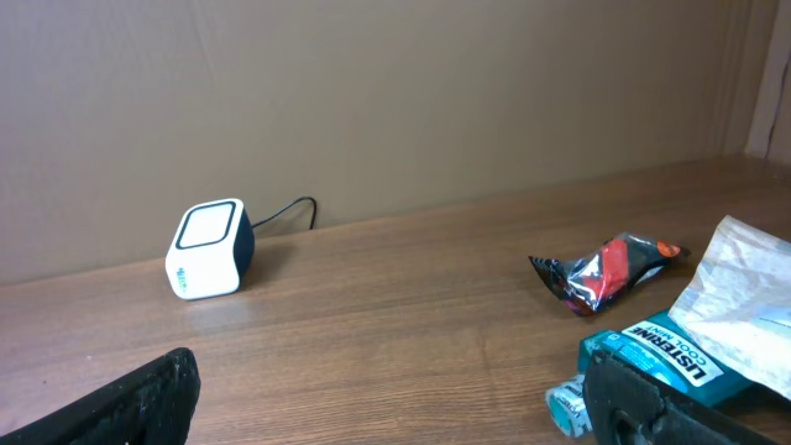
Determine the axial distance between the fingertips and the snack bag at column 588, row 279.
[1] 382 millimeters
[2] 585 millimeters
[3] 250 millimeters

3

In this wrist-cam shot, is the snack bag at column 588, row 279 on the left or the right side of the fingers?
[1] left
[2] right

2

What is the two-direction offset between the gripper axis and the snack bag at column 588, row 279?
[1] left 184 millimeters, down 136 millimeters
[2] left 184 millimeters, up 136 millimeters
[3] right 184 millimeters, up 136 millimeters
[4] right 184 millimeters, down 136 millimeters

4

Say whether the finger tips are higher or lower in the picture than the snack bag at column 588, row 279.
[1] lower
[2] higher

1

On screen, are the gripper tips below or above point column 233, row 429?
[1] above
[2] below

1

